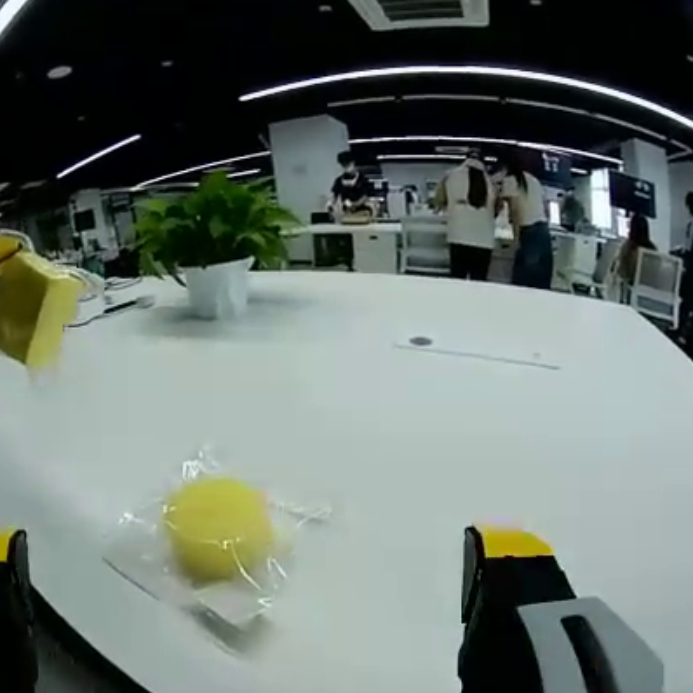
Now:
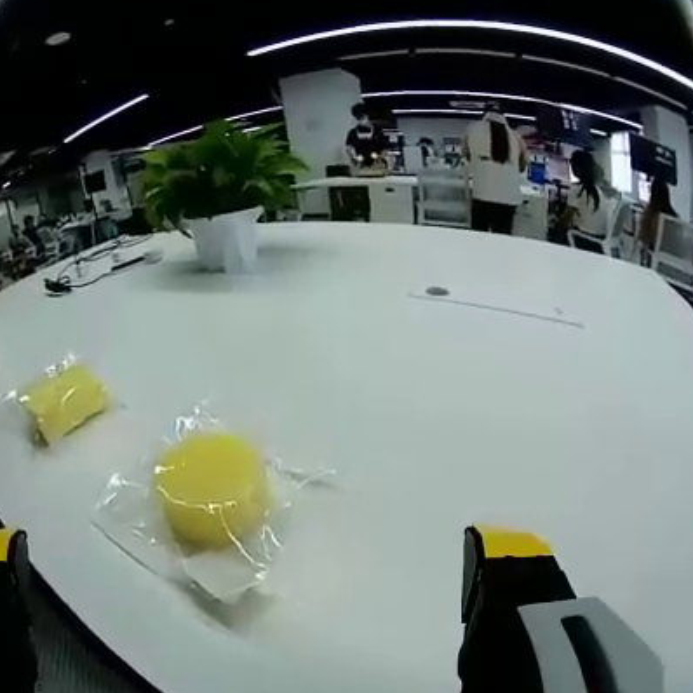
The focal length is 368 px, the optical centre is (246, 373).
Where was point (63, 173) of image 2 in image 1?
[53, 208]
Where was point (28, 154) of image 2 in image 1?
[21, 187]
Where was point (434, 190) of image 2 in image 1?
[417, 237]
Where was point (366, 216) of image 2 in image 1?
[349, 263]
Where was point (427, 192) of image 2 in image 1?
[410, 239]
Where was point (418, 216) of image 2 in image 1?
[401, 263]
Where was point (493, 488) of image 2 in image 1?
[476, 520]
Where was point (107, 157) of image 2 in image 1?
[97, 196]
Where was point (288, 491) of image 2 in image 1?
[289, 529]
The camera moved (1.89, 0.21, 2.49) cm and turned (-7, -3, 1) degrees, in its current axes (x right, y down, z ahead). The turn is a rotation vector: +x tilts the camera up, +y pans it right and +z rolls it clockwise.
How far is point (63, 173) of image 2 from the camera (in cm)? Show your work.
In image 1: (53, 208)
Lens distortion: too large to triangulate
Depth ≈ 490.9 cm
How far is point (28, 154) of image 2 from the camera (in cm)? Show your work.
In image 1: (21, 187)
Lens distortion: too large to triangulate
Depth ≈ 444.7 cm
